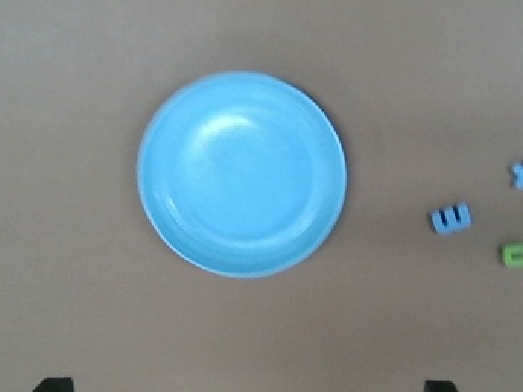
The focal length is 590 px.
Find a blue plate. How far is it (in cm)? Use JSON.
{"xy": [242, 161], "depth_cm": 58.8}
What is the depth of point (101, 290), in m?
0.617
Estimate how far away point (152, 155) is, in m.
0.573
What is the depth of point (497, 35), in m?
0.573
